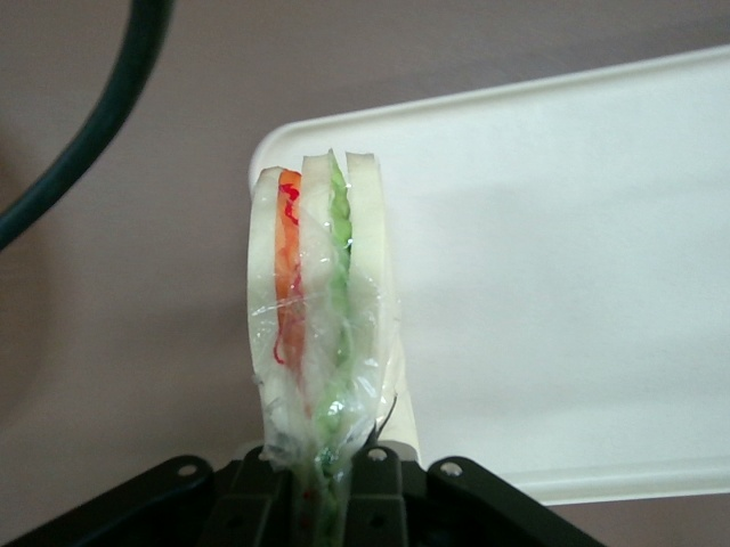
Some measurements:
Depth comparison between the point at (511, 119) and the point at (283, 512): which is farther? Of the point at (511, 119) and the point at (283, 512), the one with the larger depth is the point at (511, 119).
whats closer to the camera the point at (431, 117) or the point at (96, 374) Between the point at (431, 117) and the point at (96, 374), the one that comes first in depth is the point at (431, 117).
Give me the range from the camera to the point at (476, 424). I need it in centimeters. The distance from the camera to the point at (476, 424) is 29.5 cm.
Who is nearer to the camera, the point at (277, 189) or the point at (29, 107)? For the point at (277, 189) versus the point at (29, 107), closer to the camera is the point at (277, 189).
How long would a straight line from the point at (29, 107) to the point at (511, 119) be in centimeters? The point at (29, 107) and the point at (511, 119) are 30.8 cm apart.
